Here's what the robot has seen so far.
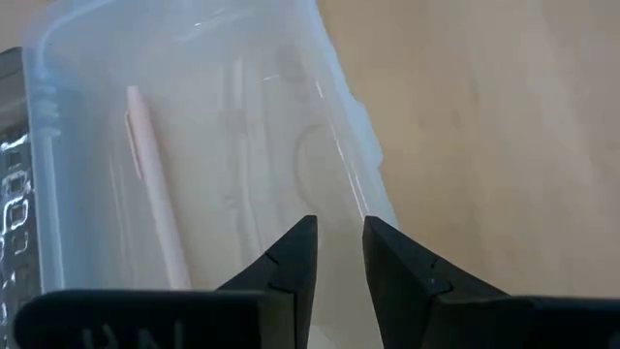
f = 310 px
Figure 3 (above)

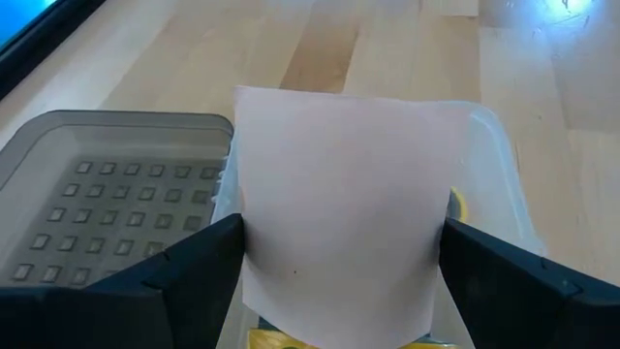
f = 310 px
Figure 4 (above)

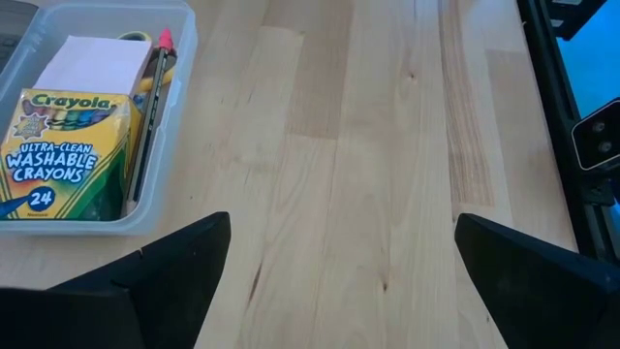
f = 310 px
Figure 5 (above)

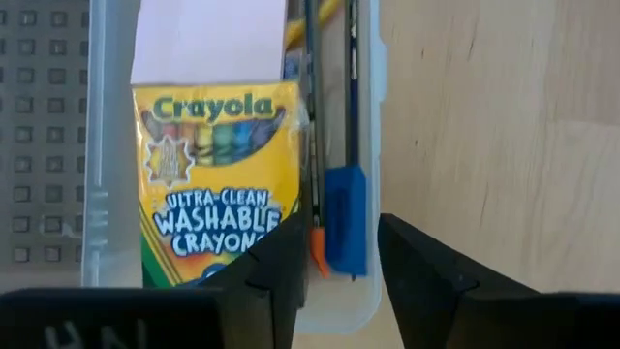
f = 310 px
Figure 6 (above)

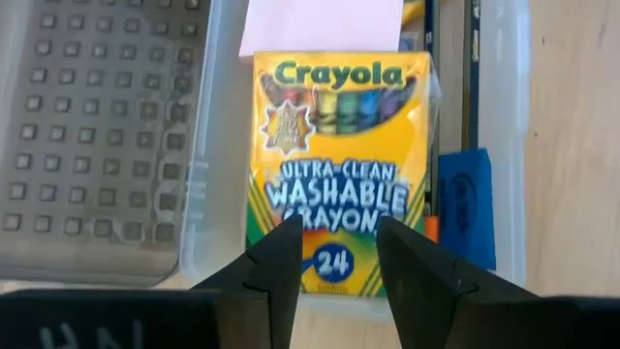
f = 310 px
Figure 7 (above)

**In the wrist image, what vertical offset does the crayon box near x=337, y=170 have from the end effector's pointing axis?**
Up by 16 millimetres.

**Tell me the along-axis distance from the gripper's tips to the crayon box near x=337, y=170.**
20 millimetres.

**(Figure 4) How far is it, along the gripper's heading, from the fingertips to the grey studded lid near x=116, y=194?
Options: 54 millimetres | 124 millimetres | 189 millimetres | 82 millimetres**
82 millimetres

